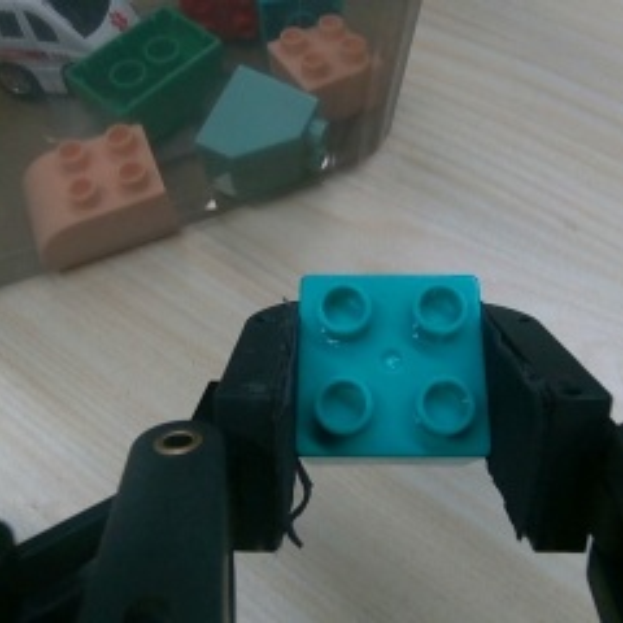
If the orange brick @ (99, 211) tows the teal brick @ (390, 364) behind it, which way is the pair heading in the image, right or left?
Left.

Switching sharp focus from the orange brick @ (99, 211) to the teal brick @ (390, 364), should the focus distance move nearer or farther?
Nearer.

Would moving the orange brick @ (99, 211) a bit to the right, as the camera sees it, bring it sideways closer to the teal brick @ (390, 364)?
Yes.

